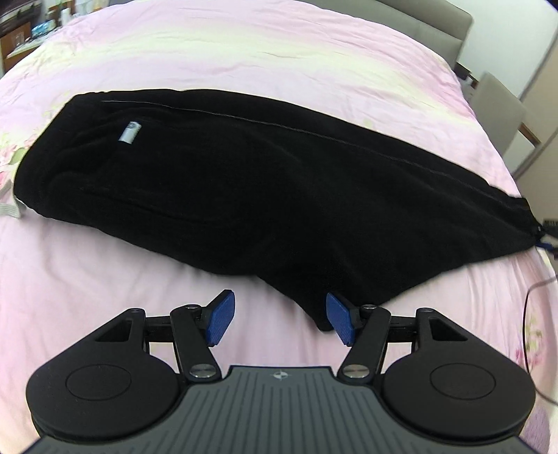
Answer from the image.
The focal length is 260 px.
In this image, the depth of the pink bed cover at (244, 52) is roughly 48.2 centimetres.
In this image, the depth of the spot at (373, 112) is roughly 45.6 centimetres.
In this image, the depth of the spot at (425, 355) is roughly 6.2 centimetres.
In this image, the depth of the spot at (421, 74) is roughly 67.4 centimetres.
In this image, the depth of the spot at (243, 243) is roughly 25.0 centimetres.
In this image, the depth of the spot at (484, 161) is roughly 50.6 centimetres.
